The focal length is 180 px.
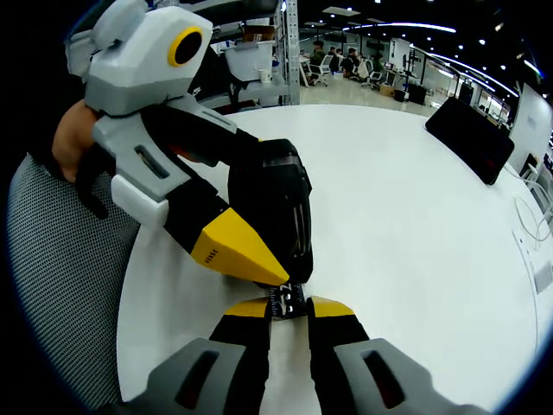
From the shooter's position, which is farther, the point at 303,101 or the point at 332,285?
the point at 303,101

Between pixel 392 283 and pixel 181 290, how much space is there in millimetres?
174

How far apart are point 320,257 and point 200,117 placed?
0.467 ft

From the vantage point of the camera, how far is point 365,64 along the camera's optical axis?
10.238ft

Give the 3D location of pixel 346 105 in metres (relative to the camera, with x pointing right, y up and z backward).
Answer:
(0.158, 0.269, -0.388)

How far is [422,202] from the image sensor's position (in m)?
0.171

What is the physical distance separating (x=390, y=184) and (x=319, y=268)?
0.140m

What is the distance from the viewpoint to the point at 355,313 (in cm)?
11.0

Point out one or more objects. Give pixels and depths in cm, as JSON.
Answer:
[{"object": "tape measure case", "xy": [274, 199], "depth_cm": 8.5}, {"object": "blade", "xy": [289, 301], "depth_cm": 11.1}]

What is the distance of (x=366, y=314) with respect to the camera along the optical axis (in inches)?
4.26

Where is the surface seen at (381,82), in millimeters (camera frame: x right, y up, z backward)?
(2399, 3173, -3163)

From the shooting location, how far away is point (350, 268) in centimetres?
13.4

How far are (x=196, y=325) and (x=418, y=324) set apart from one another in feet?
0.563

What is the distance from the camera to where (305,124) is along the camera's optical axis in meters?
0.307

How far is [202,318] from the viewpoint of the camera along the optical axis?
0.113m

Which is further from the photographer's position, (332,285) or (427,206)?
(427,206)

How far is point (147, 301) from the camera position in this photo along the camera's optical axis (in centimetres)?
11.8

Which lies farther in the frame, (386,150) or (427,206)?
(386,150)
